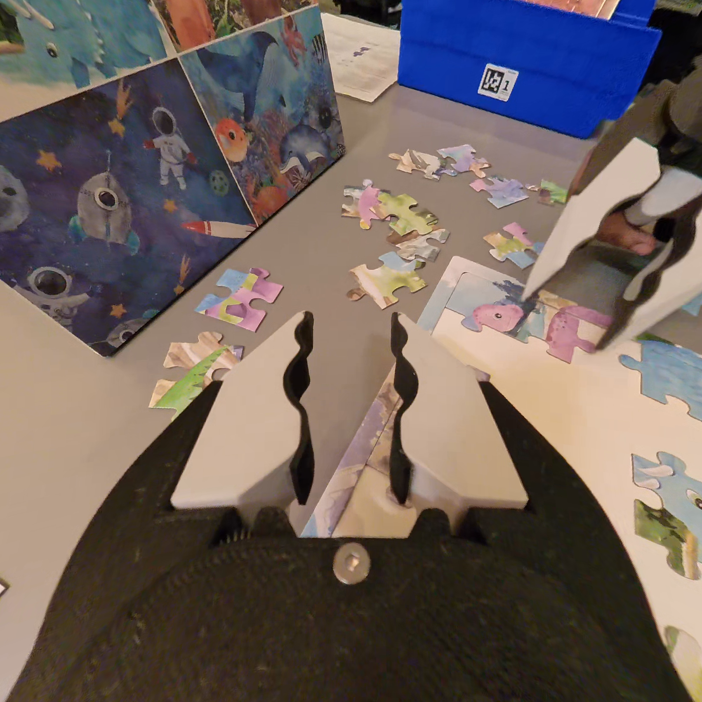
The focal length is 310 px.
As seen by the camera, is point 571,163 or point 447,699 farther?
point 571,163

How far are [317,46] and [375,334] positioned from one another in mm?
256

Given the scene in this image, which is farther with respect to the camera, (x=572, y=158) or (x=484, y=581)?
(x=572, y=158)

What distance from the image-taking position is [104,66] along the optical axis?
0.161 metres

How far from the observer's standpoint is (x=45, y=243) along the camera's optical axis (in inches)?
6.29

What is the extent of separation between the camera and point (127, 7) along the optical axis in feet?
0.532

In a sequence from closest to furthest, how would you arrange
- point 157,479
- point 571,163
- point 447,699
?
1. point 447,699
2. point 157,479
3. point 571,163

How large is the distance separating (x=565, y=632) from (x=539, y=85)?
52.5 cm

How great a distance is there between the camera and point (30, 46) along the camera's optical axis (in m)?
0.139

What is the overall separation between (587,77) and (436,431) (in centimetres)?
48.7

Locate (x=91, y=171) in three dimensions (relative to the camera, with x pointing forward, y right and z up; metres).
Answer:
(0.168, -0.136, 0.095)

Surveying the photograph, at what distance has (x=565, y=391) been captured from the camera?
0.205 meters

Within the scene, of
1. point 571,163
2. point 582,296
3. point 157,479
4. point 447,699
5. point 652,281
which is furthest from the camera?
point 571,163

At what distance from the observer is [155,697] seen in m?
0.038

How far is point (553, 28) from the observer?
1.077 ft

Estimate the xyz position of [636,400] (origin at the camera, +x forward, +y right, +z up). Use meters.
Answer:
(0.204, 0.190, -0.033)

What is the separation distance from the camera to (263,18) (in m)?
0.223

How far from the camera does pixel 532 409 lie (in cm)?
19.7

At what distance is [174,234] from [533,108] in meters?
0.454

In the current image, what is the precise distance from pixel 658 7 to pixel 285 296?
230.6 centimetres

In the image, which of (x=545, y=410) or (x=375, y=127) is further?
(x=375, y=127)

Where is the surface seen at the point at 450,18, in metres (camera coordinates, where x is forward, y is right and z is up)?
(0.362, 0.117, 0.387)

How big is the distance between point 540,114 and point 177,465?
1.763ft
